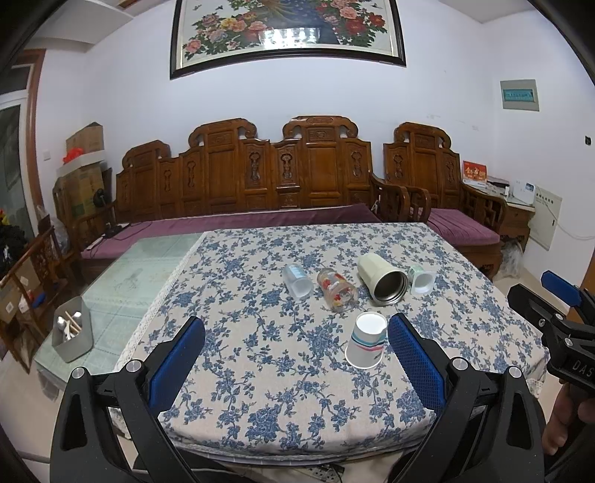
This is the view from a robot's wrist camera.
**Question:** The striped paper cup @ (366, 341) closer than the floral tablecloth @ (260, 334)? Reply YES or NO.
**Answer:** YES.

**Question:** distance from the floral tablecloth @ (260, 334) to the striped paper cup @ (366, 341)?
**Answer:** 21.5 cm.

**Question:** Distance of the small white cup @ (422, 279) from the lens?
**Answer:** 50.3 cm.

